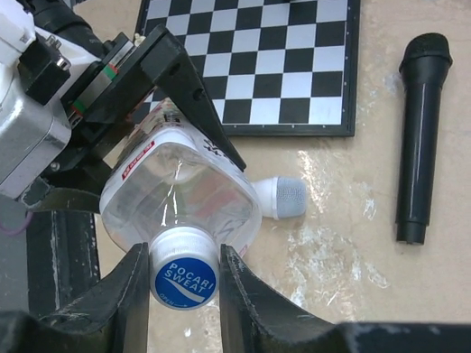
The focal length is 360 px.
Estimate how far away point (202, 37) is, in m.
0.497
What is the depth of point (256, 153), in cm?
45.1
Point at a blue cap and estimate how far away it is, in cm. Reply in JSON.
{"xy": [183, 279], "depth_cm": 13.2}
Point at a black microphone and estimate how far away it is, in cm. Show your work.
Location: (420, 137)
Edge pixels: (400, 241), (430, 33)
Size in pixels = √((430 - 400)² + (241 - 33)²) = 210 px
Actual size ≈ 22.9 cm
Distance from the camera = focal length × actual size / size in pixels = 360 × 22.9 / 210 = 39.3 cm
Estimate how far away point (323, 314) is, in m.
0.383
